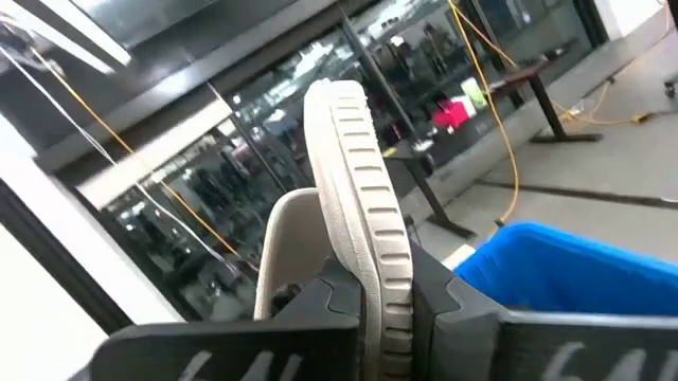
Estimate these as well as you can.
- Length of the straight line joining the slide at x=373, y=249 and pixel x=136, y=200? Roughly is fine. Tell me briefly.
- I'd say 14 feet.
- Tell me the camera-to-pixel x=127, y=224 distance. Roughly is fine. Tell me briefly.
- Approximately 12 feet.
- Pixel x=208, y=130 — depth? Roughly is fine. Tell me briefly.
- 12 feet, roughly.
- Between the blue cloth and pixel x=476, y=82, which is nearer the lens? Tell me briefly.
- I don't see a blue cloth.
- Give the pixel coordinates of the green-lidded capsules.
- I don't see the green-lidded capsules anywhere in the frame.
